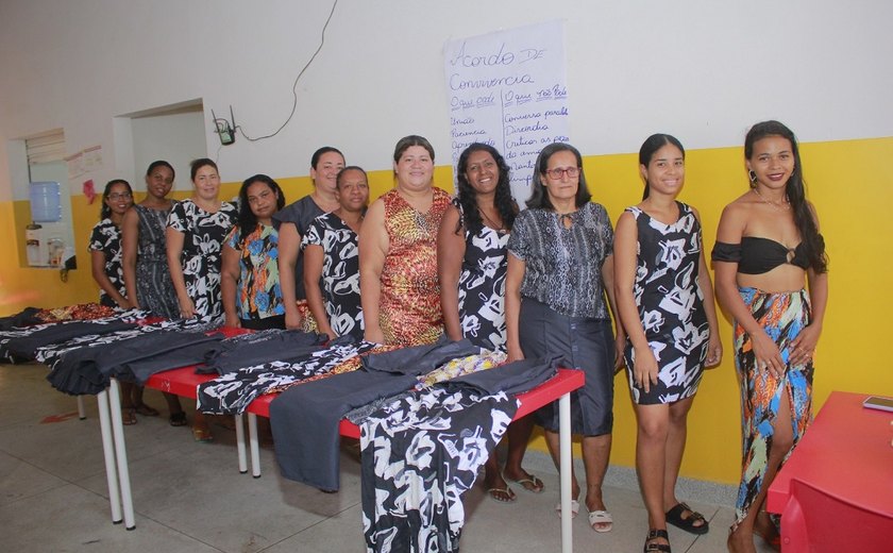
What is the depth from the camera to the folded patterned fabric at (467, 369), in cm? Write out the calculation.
Opposite edges: (418, 380), (506, 355)
Physical size parallel to the image plane ≈ 32.1 cm
Size in the image = sqrt((506 - 418)^2 + (380 - 355)^2) = 91 px
Focal length ≈ 680 px
Depth = focal length * physical size / size in the image = 680 * 32.1 / 91 = 239.9 cm
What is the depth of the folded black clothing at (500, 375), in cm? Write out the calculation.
Opposite edges: (445, 387), (562, 365)
Physical size parallel to the image plane ≈ 38.3 cm
Size in the image = sqrt((562 - 445)^2 + (387 - 365)^2) = 119 px
Depth = focal length * physical size / size in the image = 680 * 38.3 / 119 = 218.9 cm
